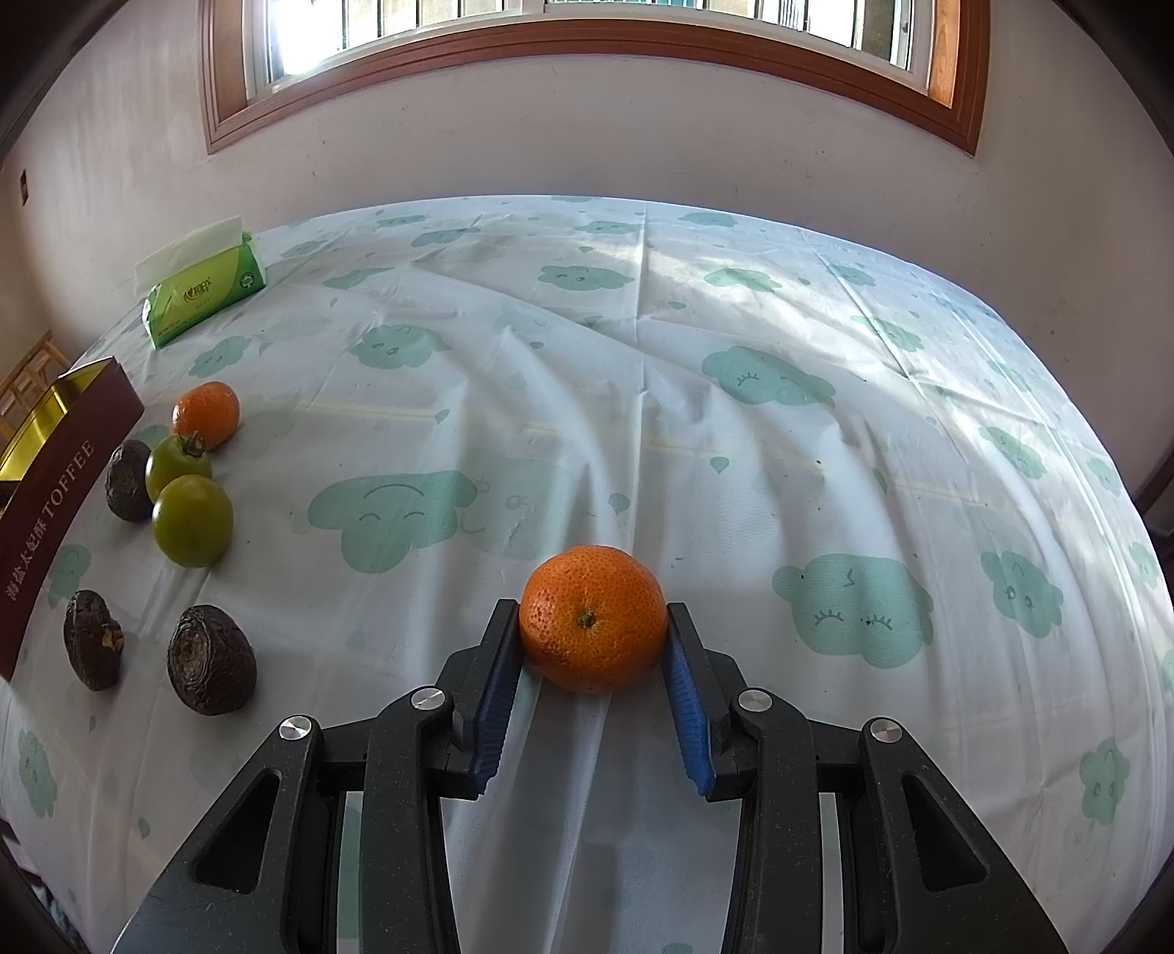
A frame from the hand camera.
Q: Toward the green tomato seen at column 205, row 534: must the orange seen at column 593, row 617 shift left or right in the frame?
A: Left.
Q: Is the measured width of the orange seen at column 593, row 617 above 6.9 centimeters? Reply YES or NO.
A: NO.
